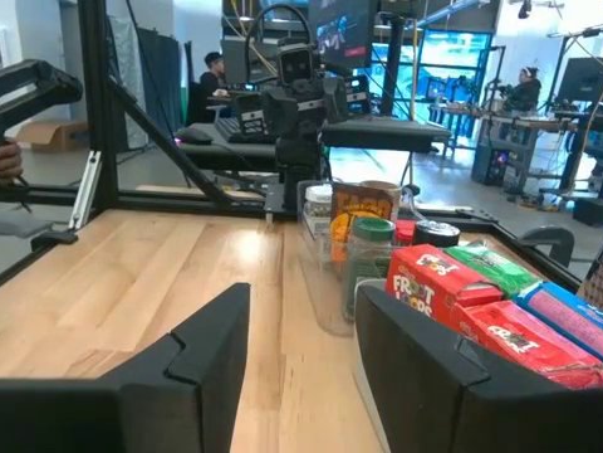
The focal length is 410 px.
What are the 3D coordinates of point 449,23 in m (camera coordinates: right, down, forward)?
(1.687, -2.334, 4.808)

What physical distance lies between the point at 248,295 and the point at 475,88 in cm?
530.2

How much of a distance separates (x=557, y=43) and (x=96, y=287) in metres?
5.36

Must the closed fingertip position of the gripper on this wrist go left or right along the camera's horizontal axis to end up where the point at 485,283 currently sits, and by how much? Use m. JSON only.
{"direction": "right", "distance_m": 0.119}

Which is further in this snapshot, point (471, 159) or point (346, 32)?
point (471, 159)

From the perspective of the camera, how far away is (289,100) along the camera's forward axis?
0.52m

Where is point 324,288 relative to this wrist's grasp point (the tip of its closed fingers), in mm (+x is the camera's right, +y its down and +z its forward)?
(22, 52, 358)

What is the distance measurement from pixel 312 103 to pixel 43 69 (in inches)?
24.94

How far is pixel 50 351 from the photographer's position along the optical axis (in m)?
0.36

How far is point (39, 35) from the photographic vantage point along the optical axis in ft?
14.77

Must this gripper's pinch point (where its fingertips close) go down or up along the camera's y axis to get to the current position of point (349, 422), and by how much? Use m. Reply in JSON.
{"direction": "down", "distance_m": 0.132}

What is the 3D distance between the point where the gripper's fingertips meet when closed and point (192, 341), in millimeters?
45

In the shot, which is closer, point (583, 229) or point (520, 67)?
point (583, 229)

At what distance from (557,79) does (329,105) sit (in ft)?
15.65

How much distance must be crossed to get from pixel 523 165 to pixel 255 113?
15.174 ft

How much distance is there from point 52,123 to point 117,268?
211.30 inches

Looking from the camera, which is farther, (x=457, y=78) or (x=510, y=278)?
(x=457, y=78)

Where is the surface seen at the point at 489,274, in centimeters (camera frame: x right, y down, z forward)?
(13.0, 3.4, 29.3)

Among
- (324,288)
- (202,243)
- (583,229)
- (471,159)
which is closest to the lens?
(324,288)

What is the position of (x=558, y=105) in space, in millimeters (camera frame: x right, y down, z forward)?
(2566, -1216, 4259)

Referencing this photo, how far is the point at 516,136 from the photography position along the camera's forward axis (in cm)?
458.2

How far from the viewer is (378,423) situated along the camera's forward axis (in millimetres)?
310

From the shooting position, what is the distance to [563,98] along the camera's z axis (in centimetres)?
424.1

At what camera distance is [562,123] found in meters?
4.16

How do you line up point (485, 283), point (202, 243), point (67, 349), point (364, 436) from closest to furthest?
point (485, 283)
point (364, 436)
point (67, 349)
point (202, 243)

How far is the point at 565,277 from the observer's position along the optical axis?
1.923ft

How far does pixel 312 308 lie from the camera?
18.60 inches
